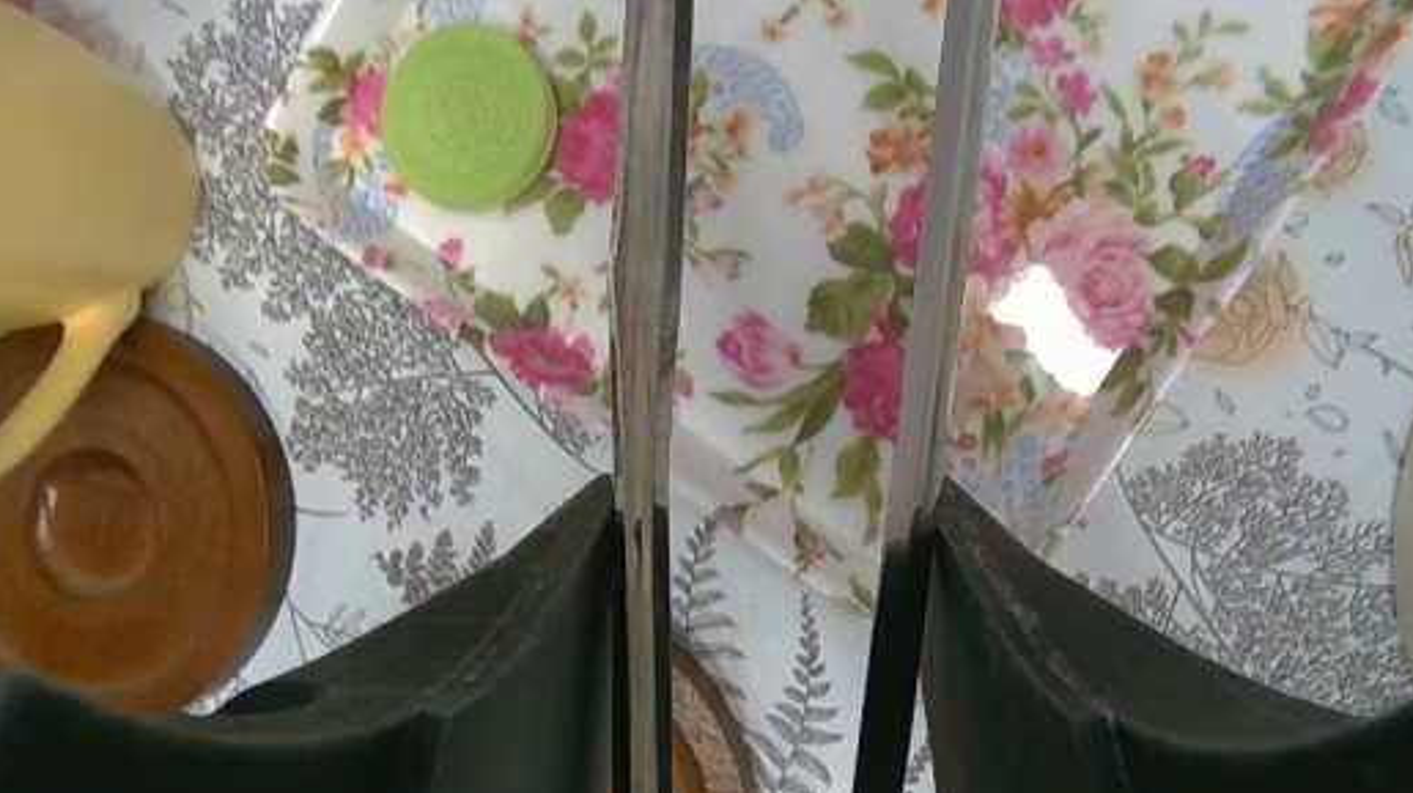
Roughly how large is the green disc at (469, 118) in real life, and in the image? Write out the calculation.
Physical span: about 4.4 cm
Edges: (469, 26), (469, 207)
Span in the image = 207 - 26 = 181 px
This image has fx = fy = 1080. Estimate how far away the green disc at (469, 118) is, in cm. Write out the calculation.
Distance from the camera = focal length * physical span / span in the image = 1080 * 4.4 / 181 = 26.3 cm
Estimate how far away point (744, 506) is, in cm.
24.5
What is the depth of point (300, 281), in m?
0.278
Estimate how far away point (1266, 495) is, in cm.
23.8
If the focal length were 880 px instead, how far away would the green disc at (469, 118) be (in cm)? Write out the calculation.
Distance from the camera = focal length * physical span / span in the image = 880 * 4.4 / 181 = 21.4 cm
